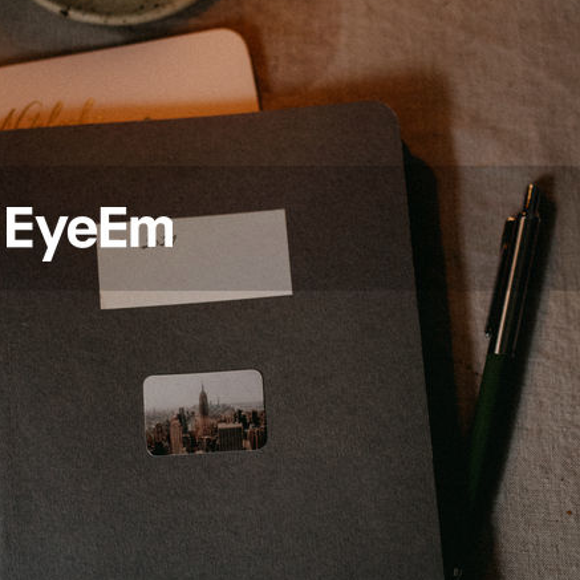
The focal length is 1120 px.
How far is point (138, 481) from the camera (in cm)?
35.4
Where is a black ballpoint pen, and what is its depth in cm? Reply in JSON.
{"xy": [503, 344], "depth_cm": 36.7}
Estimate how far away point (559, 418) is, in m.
0.37
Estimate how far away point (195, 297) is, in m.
0.36
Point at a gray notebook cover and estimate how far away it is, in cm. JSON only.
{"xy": [209, 435], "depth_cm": 35.5}
